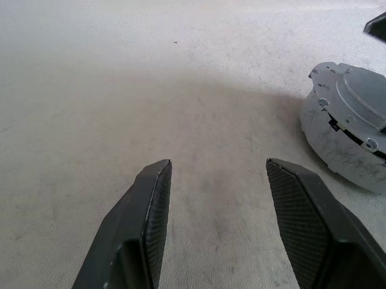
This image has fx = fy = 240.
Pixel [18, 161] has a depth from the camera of 0.108 m.
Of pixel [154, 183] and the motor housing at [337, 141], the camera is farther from the motor housing at [337, 141].
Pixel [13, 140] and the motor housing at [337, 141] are 0.166 m apart.
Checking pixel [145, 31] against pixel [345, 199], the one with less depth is pixel [345, 199].
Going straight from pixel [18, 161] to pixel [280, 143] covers 0.141 m.
